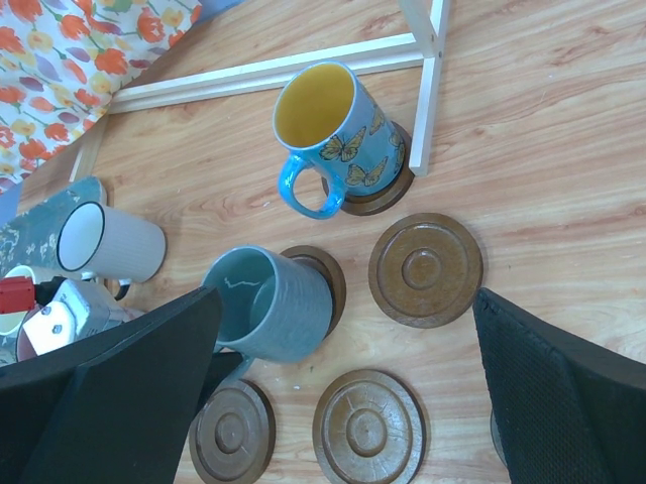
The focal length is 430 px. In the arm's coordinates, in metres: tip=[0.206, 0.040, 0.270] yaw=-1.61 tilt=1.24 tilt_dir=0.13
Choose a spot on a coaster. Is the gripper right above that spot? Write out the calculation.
Coaster: at (382, 194)
Spot straight below the gripper: (486, 352)
Gap right in the image ~ -0.089 m
Gap up in the image ~ 0.161 m
Image right, in the arm's axes = (cos(yaw), sin(yaw)) = (cos(-1.61), sin(-1.61)) = (-0.039, -0.999)
Image up, in the arm's axes = (-sin(yaw), cos(yaw)) = (0.999, -0.039)
Move = gap right * image right + gap up * image up = -0.089 * (-0.039, -0.999) + 0.161 * (0.999, -0.039) = (0.164, 0.083) m
Goal = tip + move = (0.206, 0.040) + (0.164, 0.083) = (0.370, 0.123) m
Distance to move = sqrt(0.164**2 + 0.083**2) = 0.184 m
Lined up (within 0.02 m)? 0.184 >= 0.02, so no
